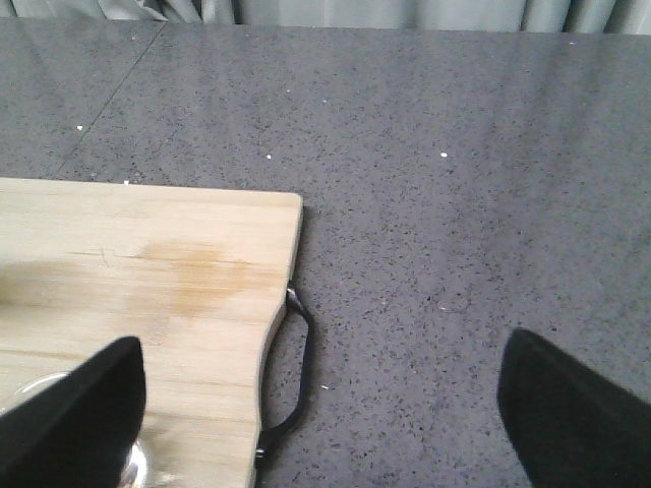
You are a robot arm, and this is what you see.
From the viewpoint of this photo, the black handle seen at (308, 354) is 29.6 centimetres away.
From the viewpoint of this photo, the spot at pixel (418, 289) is 33.7 centimetres away.
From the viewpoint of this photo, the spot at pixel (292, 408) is 27.9 centimetres away.
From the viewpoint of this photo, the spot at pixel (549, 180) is 41.2 centimetres away.
